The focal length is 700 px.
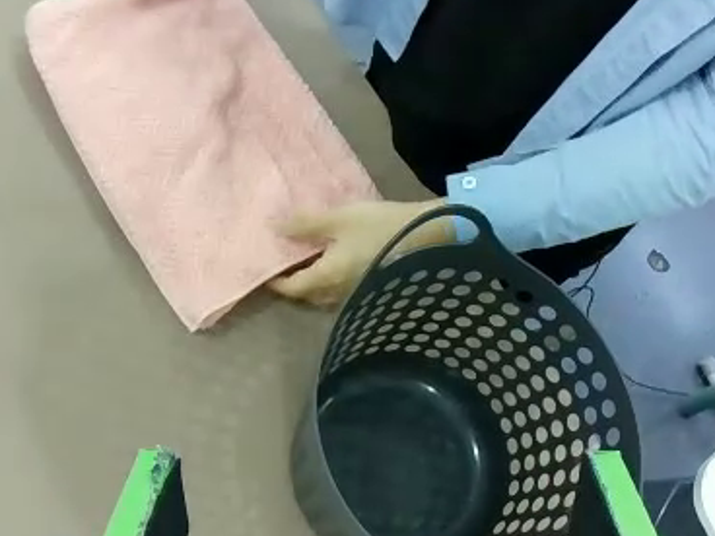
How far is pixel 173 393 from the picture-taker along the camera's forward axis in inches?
23.13

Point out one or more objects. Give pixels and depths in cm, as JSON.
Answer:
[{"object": "towel", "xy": [191, 142], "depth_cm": 65.9}]

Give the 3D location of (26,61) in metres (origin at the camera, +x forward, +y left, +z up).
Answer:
(0.684, 0.360, 0.225)

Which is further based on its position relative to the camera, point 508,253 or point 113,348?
point 113,348

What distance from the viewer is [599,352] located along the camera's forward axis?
1.677 feet

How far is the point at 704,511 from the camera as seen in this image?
0.704 meters

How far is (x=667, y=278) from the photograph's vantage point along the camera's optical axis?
79.04 inches

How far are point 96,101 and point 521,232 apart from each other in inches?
16.71

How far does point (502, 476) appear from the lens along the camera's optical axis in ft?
2.007

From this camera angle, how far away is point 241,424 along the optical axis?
594 millimetres

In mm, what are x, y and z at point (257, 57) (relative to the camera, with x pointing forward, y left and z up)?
(731, 108, 227)

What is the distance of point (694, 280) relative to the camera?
2042mm

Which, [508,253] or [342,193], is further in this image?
[342,193]

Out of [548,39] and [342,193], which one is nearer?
[548,39]

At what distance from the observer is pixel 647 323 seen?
1.911 m

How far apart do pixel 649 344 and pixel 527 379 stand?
1484mm

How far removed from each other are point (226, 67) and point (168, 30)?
7.9 centimetres

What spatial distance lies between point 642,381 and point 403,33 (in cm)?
142.2
